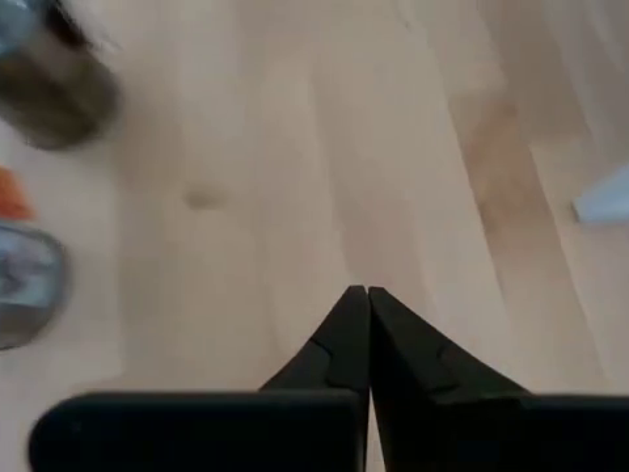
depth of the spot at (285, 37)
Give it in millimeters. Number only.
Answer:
313
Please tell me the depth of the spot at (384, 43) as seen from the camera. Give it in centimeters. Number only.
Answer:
31.0
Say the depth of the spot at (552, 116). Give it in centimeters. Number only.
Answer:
29.1
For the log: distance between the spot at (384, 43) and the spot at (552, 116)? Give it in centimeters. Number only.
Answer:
13.1
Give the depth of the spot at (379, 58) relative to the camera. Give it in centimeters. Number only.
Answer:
30.6
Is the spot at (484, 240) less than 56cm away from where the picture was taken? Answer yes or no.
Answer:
Yes.
